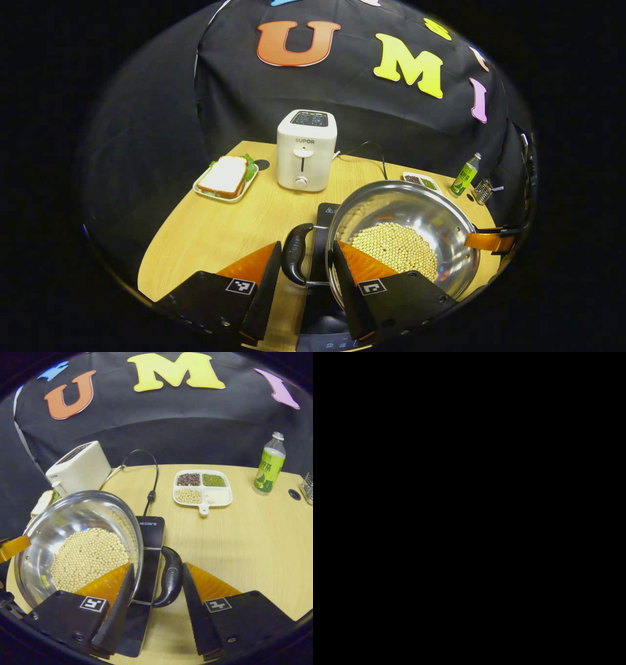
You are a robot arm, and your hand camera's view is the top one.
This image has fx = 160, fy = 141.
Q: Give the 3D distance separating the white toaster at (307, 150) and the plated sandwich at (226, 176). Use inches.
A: Around 7.4 inches
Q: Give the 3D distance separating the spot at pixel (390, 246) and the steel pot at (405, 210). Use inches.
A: Around 3.2 inches
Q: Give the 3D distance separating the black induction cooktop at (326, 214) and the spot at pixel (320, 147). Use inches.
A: Around 5.5 inches
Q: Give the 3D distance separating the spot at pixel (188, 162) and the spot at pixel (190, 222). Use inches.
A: Around 17.1 inches
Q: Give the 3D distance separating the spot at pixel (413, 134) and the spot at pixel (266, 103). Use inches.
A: Around 23.3 inches
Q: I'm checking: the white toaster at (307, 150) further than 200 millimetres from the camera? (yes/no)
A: Yes
